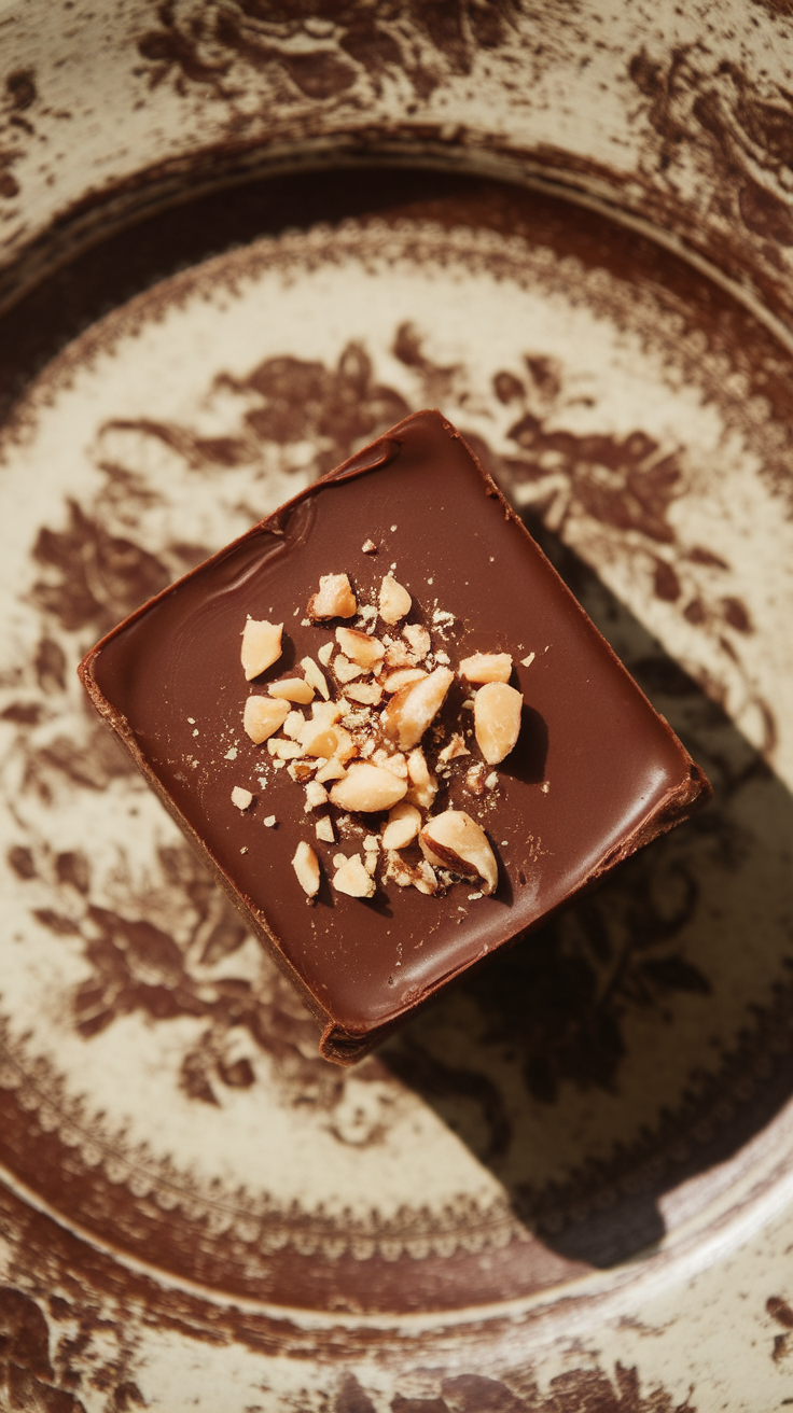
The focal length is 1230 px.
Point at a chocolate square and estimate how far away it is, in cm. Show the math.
Position in the image: (533, 791)
Edges: (262, 525), (522, 932)
Size in pixels = √((522 − 262)² + (932 − 525)²) = 483 px
Real size ≈ 4.3 cm
Depth = focal length × real size / size in pixels = 1230 × 4.3 / 483 = 11.0 cm
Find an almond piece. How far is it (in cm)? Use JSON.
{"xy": [416, 708], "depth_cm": 10.5}
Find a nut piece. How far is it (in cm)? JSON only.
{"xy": [497, 719], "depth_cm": 10.6}
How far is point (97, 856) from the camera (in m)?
0.134
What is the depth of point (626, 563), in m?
0.135
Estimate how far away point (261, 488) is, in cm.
13.6
